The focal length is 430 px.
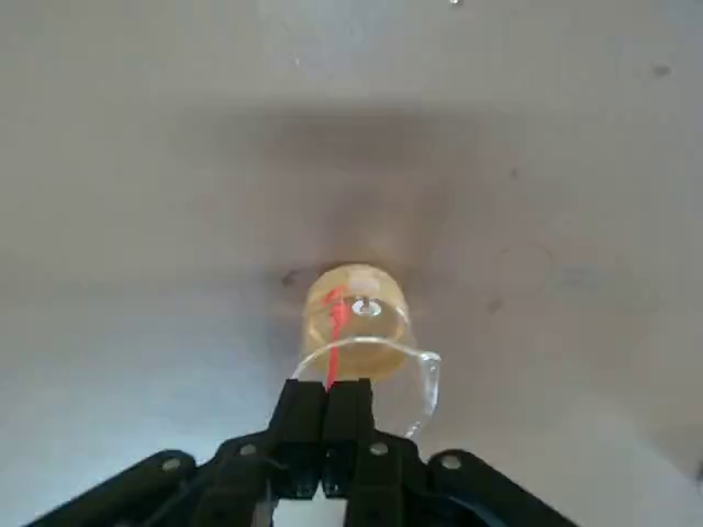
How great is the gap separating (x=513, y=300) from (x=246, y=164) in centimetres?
20.3

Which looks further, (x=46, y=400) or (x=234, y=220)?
(x=46, y=400)

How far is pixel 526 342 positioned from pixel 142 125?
29.7 centimetres

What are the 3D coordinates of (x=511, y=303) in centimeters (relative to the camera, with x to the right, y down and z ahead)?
(11.1, 2.5, 30.2)

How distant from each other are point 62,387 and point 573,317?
0.395 metres

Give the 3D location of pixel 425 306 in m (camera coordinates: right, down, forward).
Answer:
(0.050, 0.028, 0.302)

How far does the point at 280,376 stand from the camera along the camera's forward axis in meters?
0.328

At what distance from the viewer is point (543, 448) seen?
36.9cm

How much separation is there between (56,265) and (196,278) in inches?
3.67

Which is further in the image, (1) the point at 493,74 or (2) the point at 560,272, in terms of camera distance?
(2) the point at 560,272

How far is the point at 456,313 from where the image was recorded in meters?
0.305

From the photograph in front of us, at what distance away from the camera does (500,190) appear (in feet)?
0.872

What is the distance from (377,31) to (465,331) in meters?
0.205

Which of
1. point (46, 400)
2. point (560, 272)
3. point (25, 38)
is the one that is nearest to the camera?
point (25, 38)

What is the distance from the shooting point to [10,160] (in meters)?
0.253

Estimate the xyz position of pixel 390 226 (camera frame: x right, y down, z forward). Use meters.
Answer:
(0.023, -0.027, 0.275)

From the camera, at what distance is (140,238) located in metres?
0.276

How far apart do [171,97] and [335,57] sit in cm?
9.5

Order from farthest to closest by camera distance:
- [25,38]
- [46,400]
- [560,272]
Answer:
[46,400] → [560,272] → [25,38]

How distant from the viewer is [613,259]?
288 millimetres

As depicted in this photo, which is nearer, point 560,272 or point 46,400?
point 560,272

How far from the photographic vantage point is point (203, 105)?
0.241 m

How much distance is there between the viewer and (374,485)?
85 millimetres
